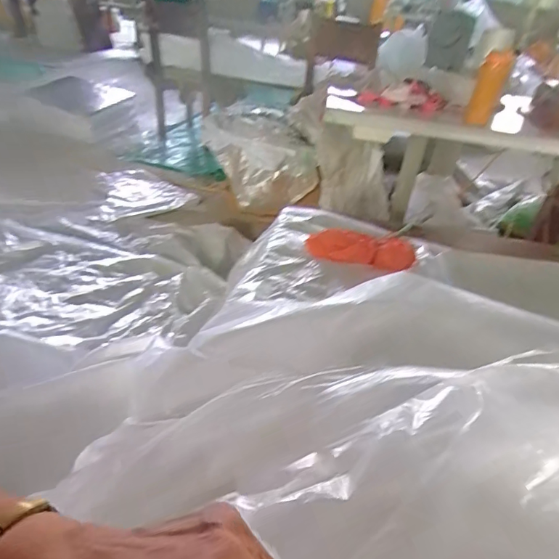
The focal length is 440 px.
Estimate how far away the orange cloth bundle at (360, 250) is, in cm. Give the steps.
Edges: (306, 238), (415, 258)
Physical span ≈ 27.3 cm
Span in pixels = √((415 − 306)² + (258 − 238)²) = 111 px
Distance = focal length × physical span ÷ span in pixels = 440 × 27.3 ÷ 111 = 108.2 cm
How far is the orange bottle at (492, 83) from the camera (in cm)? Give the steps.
Edges: (503, 50), (472, 125)
Physical span ≈ 21.5 cm
Span in pixels = √((503 − 472)² + (125 − 50)²) = 81 px
Distance = focal length × physical span ÷ span in pixels = 440 × 21.5 ÷ 81 = 116.8 cm
